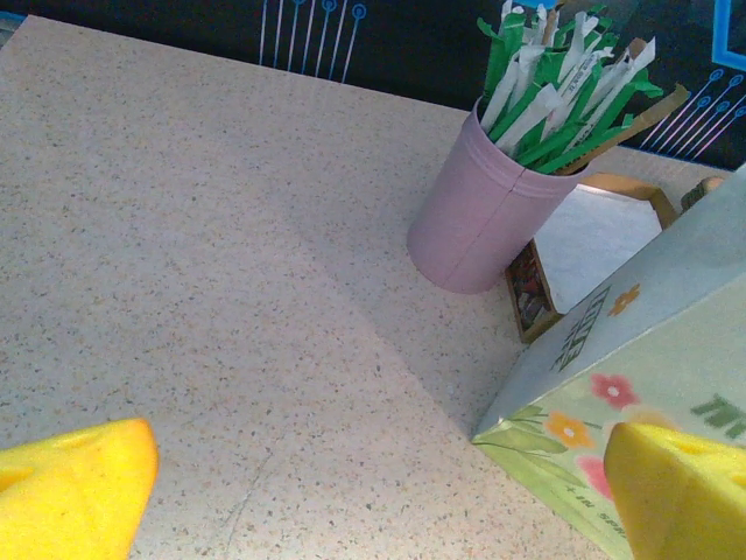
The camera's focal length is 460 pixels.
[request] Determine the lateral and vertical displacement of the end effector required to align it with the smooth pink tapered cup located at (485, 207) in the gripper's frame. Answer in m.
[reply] Shift 0.083 metres right and 0.039 metres down.
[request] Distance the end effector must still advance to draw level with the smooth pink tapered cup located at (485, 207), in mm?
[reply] 280 millimetres.
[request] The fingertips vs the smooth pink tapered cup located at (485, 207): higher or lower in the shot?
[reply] The fingertips are lower in the shot.
